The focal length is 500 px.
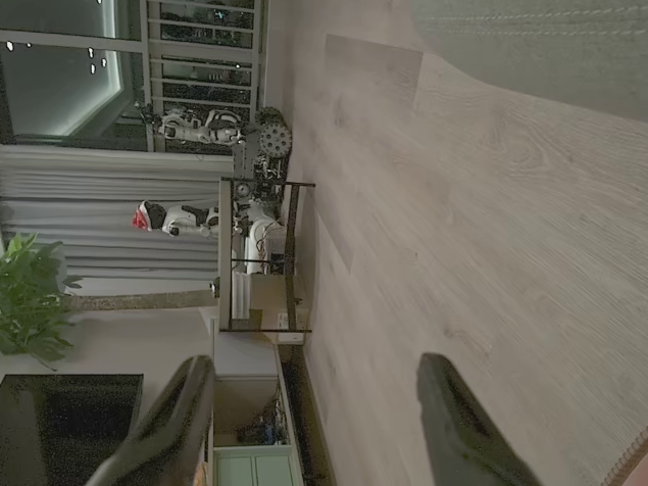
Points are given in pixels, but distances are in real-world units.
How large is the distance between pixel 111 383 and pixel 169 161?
1.693 m

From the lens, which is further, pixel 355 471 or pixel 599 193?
pixel 355 471

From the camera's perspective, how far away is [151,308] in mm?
2979

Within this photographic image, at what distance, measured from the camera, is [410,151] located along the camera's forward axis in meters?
1.307

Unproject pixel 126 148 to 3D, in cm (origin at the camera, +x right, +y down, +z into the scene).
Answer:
(-147.3, -69.7, 382.8)

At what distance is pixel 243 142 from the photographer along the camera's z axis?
10.687 ft

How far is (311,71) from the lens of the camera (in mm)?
2598

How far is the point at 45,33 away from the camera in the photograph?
3.523 meters

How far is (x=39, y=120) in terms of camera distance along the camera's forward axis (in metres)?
3.743

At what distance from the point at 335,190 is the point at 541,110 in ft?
4.311

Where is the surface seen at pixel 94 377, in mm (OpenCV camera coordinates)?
(-1208, 707, 2601)

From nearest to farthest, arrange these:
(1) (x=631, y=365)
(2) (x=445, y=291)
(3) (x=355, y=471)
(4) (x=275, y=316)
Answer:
(1) (x=631, y=365), (2) (x=445, y=291), (3) (x=355, y=471), (4) (x=275, y=316)

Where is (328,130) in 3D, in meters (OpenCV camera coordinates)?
(0.018, -0.480, 2.244)

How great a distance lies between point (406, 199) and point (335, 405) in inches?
40.00

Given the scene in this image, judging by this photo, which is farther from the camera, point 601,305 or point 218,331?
point 218,331

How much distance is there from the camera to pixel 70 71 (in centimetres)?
363.7

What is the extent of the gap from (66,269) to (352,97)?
283.3 cm

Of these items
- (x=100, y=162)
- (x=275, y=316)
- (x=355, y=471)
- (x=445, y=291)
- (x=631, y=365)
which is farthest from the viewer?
(x=100, y=162)

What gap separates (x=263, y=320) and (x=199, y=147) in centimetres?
181.6

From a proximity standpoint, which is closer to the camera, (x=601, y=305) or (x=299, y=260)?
(x=601, y=305)

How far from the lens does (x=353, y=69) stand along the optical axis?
1845 mm

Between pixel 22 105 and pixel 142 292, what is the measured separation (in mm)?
1680

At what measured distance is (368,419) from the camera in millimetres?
1573
